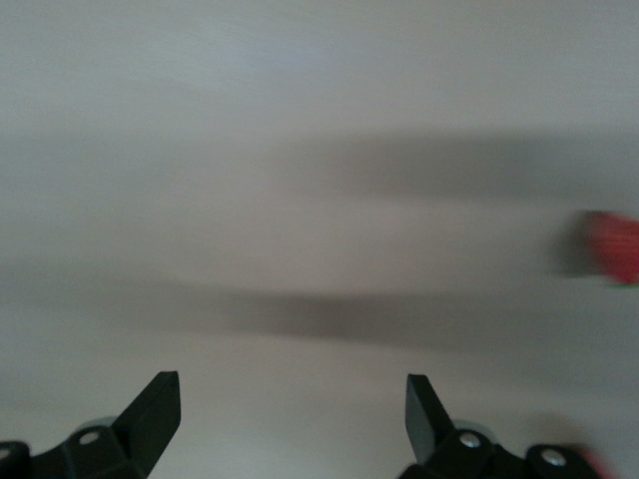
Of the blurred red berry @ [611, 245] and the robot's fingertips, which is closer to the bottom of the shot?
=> the robot's fingertips
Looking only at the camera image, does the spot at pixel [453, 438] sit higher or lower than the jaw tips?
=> lower
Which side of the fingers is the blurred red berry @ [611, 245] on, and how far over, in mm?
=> right 151
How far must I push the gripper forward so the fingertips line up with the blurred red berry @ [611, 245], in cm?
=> 2.7
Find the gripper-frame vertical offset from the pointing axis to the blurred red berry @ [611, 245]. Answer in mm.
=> up 54
